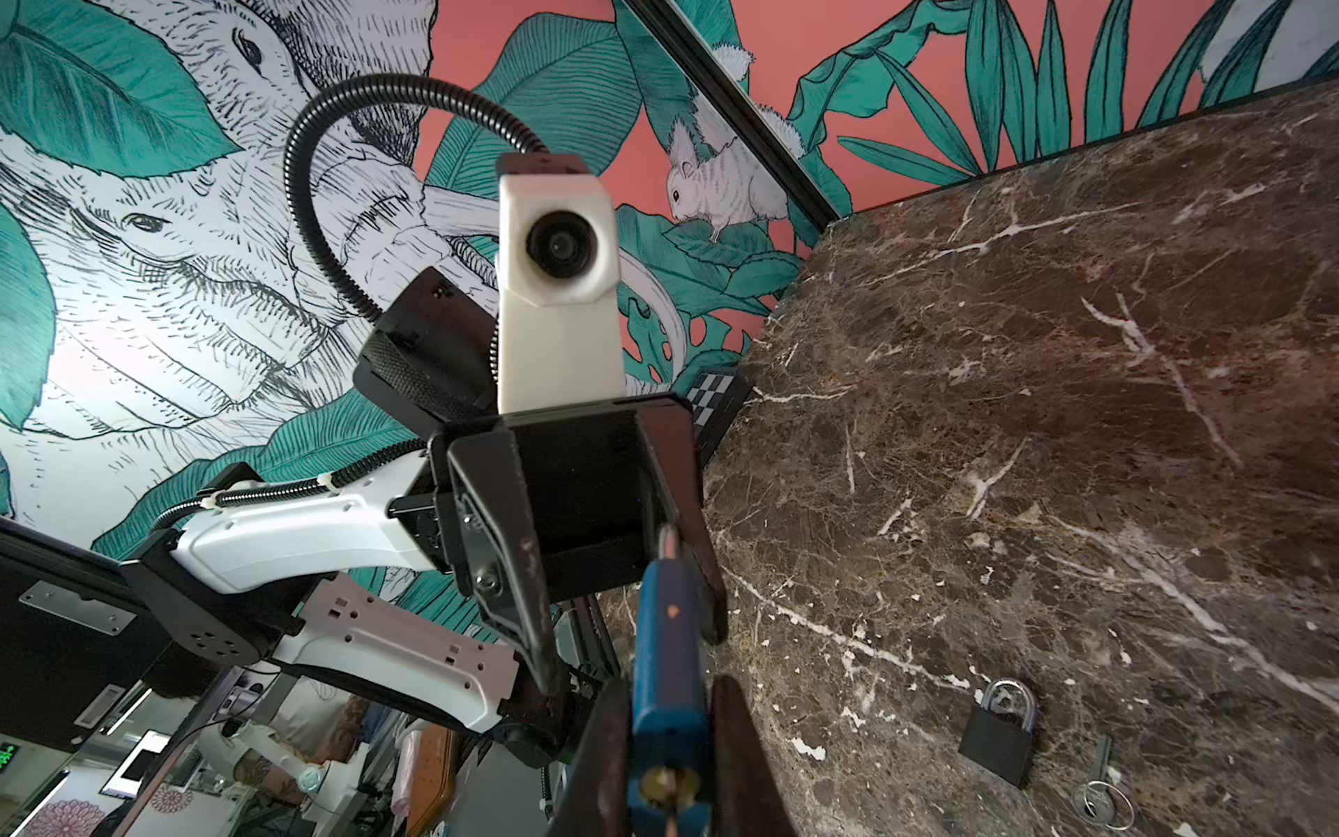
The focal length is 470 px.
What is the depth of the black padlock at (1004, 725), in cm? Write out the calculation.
Real size ≈ 5.1 cm
Opposite edges: (988, 769), (1020, 683)
Size in the image = √((1020 - 988)² + (769 - 683)²) = 92 px
Distance from the camera = focal length · real size / size in the image = 470 · 5.1 / 92 = 26.1 cm
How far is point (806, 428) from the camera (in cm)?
56.0
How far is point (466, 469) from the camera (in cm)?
14.2
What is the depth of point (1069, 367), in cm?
35.5
